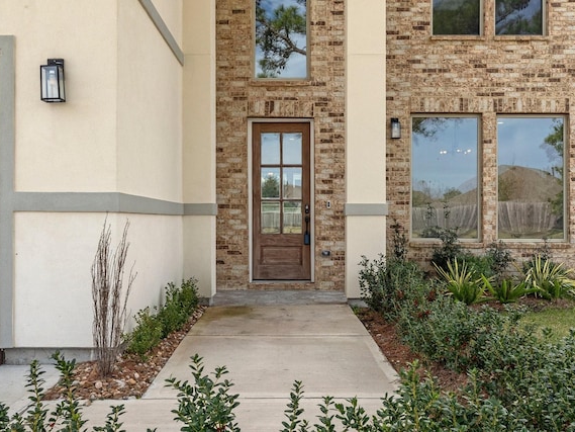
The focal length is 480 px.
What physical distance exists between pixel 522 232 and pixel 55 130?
7357 mm

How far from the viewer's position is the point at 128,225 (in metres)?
4.65

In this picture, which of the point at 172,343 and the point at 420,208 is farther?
the point at 420,208

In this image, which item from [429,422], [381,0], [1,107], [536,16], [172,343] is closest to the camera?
[429,422]

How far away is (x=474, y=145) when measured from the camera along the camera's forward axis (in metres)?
8.28

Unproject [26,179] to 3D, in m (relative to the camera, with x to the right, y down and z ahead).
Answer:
(-2.32, -0.32, 4.28)

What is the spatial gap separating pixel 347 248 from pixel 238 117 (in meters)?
2.72

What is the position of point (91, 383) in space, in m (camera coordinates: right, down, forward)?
(-1.55, 1.33, 3.81)

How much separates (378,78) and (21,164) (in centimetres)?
485

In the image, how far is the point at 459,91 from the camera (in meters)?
8.14

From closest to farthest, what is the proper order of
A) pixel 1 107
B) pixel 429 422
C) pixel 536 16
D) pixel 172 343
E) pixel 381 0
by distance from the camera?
pixel 429 422
pixel 1 107
pixel 172 343
pixel 381 0
pixel 536 16

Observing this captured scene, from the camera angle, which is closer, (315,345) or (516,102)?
(315,345)

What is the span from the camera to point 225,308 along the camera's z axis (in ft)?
22.4

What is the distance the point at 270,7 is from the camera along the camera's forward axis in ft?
26.4

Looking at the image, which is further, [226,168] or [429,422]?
[226,168]

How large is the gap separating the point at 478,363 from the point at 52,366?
3.57 meters

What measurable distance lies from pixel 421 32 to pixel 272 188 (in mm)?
3628

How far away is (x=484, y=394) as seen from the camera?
3417mm

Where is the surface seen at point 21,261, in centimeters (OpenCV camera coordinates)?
(-236, 40, 427)

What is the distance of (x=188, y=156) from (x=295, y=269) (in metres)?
2.50

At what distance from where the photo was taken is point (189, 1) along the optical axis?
7.09m

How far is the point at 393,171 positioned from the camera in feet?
26.7

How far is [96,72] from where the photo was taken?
4344mm
